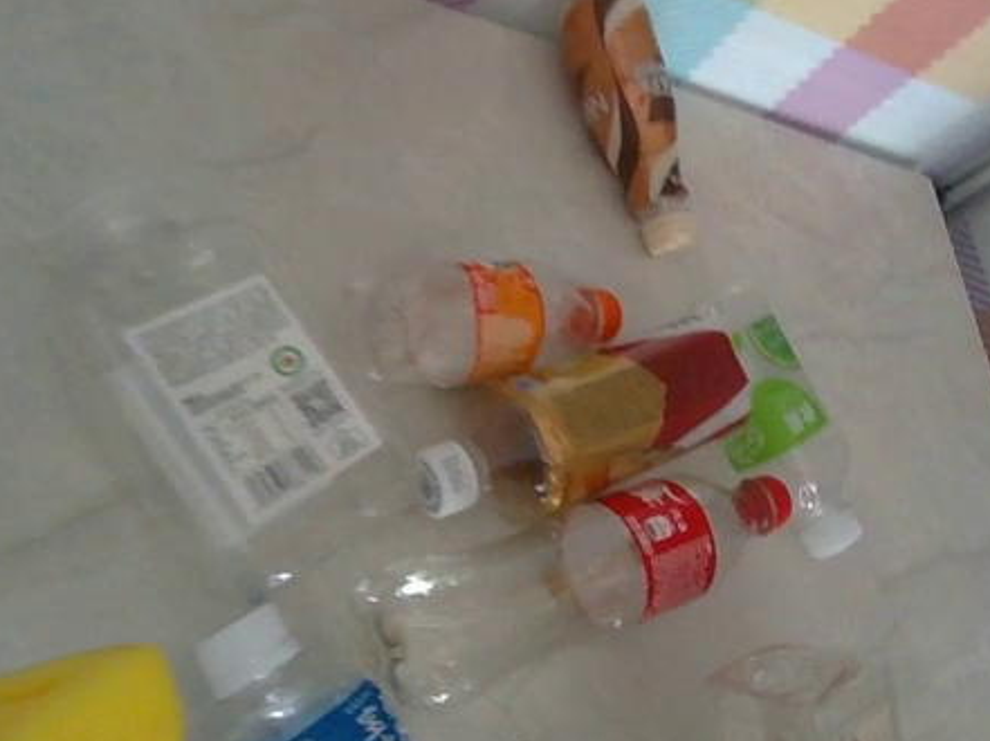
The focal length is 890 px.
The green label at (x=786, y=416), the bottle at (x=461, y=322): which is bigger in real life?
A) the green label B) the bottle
B)
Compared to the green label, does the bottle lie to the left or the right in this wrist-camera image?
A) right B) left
B)
